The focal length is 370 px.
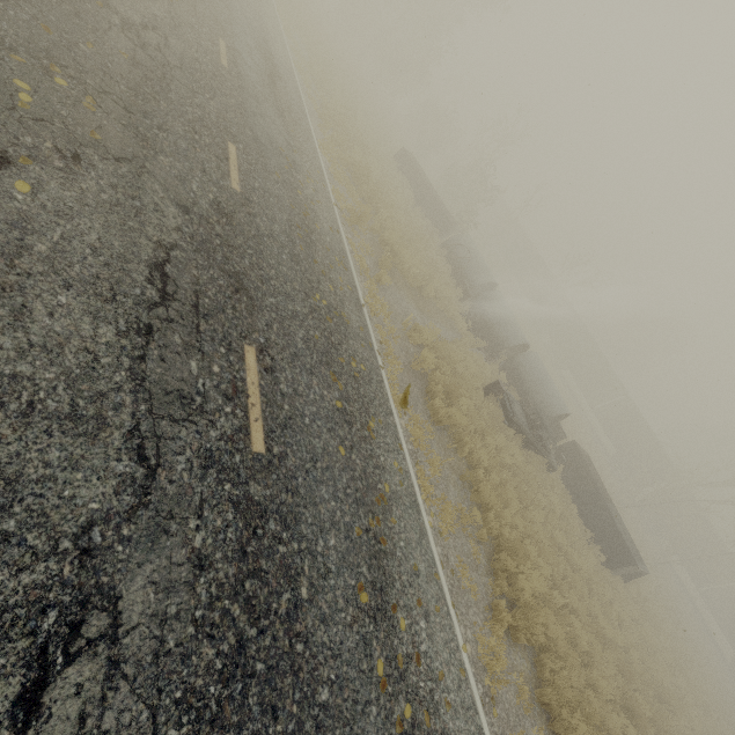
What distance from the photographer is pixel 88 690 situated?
93.1 inches

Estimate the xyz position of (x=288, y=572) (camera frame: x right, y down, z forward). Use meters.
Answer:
(-0.82, 2.13, 3.86)

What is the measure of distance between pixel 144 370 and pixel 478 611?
274 inches

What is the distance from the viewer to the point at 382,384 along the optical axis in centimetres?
781

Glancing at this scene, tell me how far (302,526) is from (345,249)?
7531mm

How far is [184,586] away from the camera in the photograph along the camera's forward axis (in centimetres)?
306

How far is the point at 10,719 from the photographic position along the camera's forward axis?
2.09m

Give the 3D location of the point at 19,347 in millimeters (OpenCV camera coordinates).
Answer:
(-2816, -160, 2990)

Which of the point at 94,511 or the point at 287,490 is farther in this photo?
the point at 287,490

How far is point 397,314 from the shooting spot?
11199 millimetres

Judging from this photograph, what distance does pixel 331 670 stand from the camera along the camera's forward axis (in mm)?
3709

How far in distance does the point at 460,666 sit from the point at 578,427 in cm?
3130

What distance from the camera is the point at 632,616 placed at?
15.6 m

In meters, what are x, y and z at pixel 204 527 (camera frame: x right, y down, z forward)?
(-1.50, 1.47, 3.41)

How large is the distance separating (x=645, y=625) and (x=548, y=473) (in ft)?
25.4

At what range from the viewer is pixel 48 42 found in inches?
194

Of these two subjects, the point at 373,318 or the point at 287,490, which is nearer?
the point at 287,490

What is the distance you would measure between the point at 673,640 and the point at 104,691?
1156 inches

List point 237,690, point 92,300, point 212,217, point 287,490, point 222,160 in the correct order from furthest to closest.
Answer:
point 222,160, point 212,217, point 287,490, point 92,300, point 237,690

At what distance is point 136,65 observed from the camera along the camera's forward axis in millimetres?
6192

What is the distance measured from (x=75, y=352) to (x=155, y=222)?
229 cm

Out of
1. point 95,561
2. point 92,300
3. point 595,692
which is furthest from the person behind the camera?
point 595,692

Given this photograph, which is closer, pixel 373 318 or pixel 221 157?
pixel 221 157
